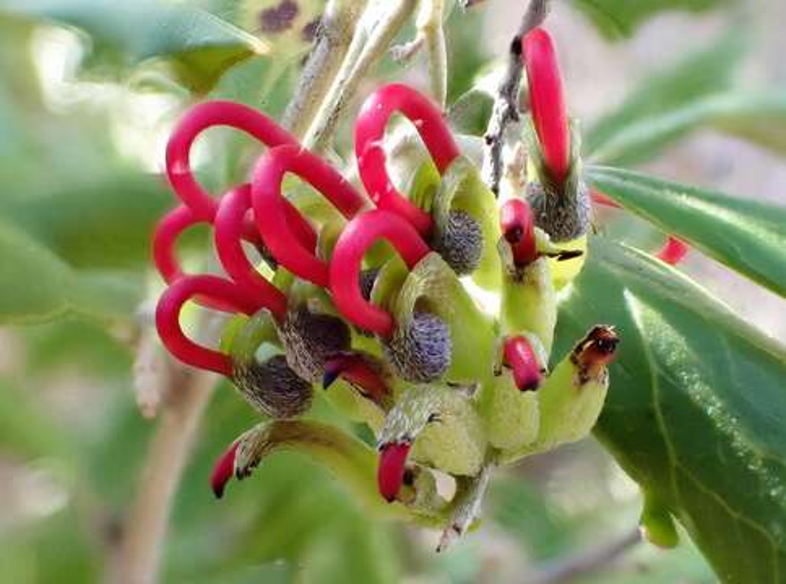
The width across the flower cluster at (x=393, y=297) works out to 3.0 cm.
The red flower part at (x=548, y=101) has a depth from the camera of 14.5 cm.
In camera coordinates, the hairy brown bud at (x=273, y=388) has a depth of 15.2 cm.
